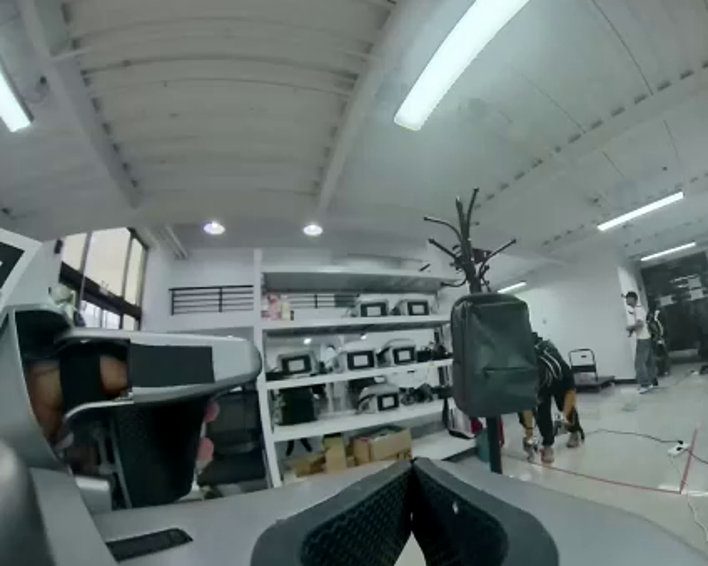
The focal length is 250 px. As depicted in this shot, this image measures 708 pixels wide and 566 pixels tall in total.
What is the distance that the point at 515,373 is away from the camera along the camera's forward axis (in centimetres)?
65.0

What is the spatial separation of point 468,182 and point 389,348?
1955mm

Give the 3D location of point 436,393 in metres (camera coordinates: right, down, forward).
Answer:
(0.802, 1.086, 2.239)

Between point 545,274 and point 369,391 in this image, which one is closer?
point 369,391

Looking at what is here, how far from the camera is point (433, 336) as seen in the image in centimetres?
314.8

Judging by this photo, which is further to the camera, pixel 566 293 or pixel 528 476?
pixel 566 293

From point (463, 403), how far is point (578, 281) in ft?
15.840

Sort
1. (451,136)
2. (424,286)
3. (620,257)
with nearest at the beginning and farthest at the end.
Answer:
(451,136), (424,286), (620,257)

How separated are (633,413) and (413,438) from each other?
2.833m

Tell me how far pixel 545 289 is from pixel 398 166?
403.5cm

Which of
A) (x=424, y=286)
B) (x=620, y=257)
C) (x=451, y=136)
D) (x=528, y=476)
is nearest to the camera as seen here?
(x=528, y=476)

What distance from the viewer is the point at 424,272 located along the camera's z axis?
2.351 metres

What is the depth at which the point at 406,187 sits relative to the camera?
2.684 metres

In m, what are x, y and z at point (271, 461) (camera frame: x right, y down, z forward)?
(-0.626, 1.170, 1.459)

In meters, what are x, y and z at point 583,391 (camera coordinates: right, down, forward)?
(4.053, 1.776, 3.025)

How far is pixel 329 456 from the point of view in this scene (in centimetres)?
157.8

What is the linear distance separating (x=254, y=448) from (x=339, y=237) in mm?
2734

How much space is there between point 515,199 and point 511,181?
209 millimetres

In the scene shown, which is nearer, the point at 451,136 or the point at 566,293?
the point at 451,136

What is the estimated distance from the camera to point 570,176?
2131mm

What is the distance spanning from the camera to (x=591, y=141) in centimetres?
155.6

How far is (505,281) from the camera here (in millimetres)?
4986

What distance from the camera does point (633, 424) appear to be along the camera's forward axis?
133.4 centimetres
